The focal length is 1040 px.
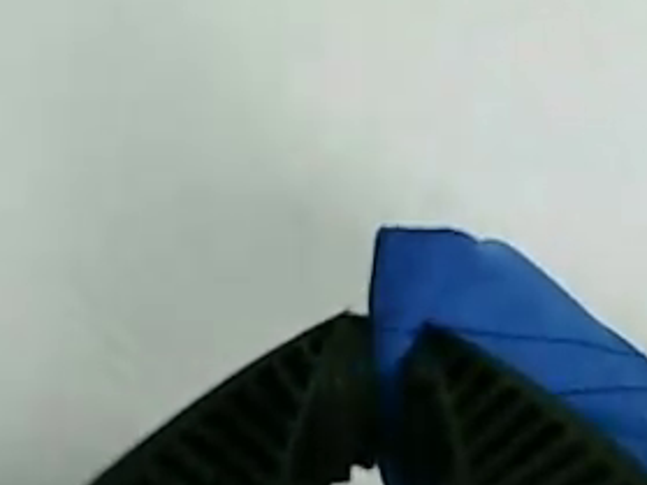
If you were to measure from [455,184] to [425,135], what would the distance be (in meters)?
0.020

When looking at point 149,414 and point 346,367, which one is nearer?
point 346,367

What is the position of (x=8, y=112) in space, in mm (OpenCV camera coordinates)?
(-99, -41, 341)

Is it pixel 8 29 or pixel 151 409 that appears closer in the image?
pixel 151 409

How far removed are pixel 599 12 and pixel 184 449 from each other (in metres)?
0.265

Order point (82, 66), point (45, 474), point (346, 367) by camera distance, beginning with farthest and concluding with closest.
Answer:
1. point (82, 66)
2. point (45, 474)
3. point (346, 367)

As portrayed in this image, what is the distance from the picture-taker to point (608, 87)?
31.6 cm

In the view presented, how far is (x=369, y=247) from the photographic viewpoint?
11.73 inches

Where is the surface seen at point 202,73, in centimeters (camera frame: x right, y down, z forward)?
(-3.9, -5.4, 34.0)

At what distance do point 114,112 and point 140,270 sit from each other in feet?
0.195

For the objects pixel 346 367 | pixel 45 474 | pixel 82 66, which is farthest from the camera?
pixel 82 66

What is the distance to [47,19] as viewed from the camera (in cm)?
36.0

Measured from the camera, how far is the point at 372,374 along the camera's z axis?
13.3 centimetres

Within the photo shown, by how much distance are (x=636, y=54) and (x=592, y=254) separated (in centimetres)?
7.6

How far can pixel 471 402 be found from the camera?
4.59 inches

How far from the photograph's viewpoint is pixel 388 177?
309mm

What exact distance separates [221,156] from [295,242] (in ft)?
0.130

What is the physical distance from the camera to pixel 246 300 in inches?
11.59

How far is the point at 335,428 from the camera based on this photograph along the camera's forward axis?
123 mm

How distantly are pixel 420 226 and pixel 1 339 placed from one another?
0.119 meters

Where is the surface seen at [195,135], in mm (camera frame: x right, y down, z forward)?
(-39, -33, 327)

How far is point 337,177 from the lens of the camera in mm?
312
